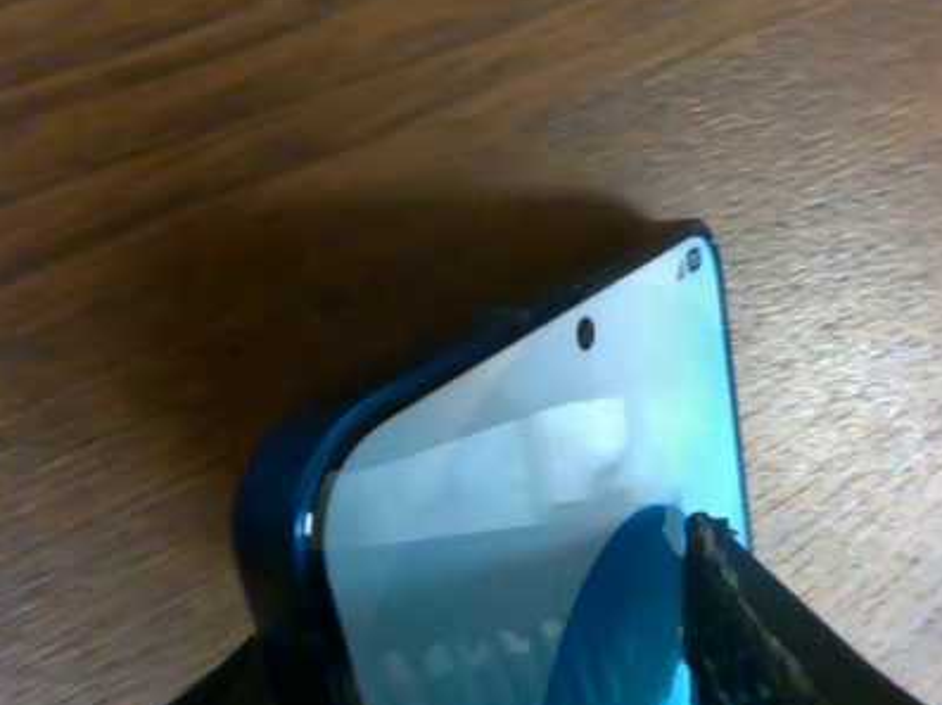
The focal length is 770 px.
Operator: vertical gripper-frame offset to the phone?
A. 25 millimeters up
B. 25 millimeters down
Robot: A
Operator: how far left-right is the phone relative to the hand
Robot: 7 millimeters left
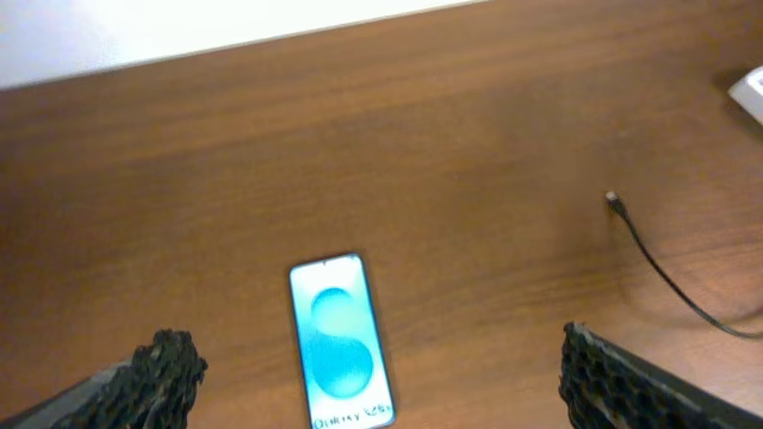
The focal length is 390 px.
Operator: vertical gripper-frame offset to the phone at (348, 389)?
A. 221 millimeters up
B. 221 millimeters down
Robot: B
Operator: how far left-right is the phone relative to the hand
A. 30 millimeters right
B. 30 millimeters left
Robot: B
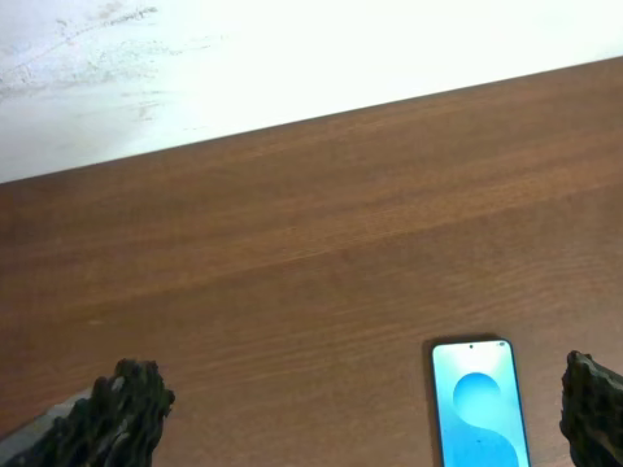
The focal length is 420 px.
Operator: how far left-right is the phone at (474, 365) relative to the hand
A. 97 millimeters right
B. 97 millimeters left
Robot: A
